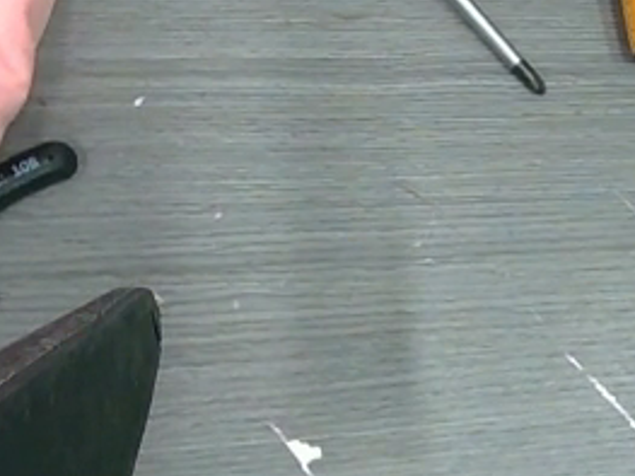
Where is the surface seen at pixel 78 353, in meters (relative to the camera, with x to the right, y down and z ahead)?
(-0.029, 0.014, 0.123)

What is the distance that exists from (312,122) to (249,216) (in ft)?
0.126

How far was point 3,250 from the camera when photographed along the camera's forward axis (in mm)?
312

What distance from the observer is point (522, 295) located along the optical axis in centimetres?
32.5

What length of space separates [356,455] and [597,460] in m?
0.085

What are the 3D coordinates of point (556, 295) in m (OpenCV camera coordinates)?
(0.084, 0.020, 0.326)

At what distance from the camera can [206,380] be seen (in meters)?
0.314

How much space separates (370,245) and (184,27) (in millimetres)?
96

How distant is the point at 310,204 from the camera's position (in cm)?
32.2

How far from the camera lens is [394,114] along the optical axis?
0.327 metres

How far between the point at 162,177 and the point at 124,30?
5.1cm

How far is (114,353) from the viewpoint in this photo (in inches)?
5.33

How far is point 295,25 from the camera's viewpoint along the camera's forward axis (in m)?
0.326

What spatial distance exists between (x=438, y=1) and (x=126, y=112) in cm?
11.3

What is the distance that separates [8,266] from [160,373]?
2.27 inches

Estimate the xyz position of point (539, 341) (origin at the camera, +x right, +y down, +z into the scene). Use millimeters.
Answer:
(78, 36, 325)

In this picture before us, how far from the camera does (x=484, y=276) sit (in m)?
0.325

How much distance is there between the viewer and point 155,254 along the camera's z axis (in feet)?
1.036
